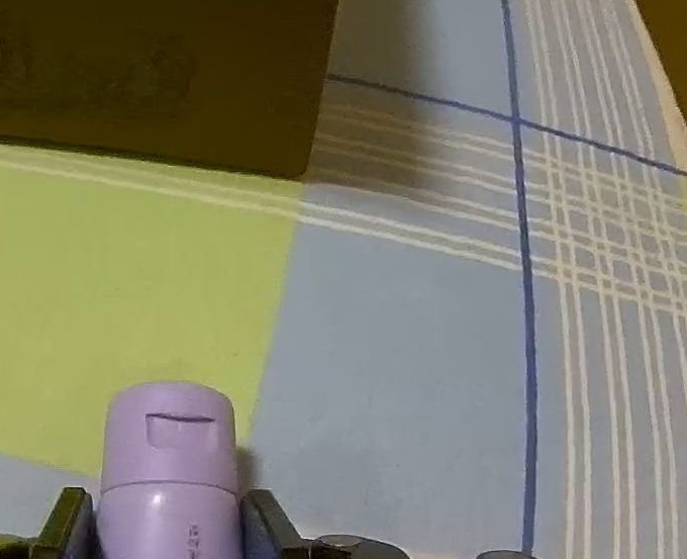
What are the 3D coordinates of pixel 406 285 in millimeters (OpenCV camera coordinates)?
(19, 2, 220)

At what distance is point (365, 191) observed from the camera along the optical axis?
0.238 metres

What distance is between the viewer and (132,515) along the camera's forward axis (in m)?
0.116

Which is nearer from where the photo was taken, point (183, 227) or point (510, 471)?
point (510, 471)

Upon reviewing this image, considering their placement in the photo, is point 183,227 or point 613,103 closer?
point 183,227

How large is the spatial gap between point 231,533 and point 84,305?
0.097 meters

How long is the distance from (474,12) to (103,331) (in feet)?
0.716

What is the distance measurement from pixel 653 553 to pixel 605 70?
207 mm

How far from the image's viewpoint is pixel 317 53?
0.195m

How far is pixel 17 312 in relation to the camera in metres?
0.189

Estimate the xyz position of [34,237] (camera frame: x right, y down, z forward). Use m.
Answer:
(-0.089, -0.013, 0.205)

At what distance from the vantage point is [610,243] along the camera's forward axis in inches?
9.70

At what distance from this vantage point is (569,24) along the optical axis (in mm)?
327

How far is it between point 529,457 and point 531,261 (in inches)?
2.62

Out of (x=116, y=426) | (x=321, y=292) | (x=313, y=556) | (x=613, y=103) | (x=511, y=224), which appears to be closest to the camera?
(x=313, y=556)

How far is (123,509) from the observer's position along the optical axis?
0.117 meters

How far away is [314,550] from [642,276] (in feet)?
0.584

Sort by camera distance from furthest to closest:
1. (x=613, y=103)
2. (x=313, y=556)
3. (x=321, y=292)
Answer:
(x=613, y=103) > (x=321, y=292) > (x=313, y=556)

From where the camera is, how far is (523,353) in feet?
0.698

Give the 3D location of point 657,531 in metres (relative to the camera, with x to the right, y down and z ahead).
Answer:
(0.089, 0.065, 0.186)

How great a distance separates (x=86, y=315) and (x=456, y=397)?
102mm

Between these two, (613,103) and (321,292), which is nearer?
(321,292)

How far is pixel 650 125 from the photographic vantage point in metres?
0.292
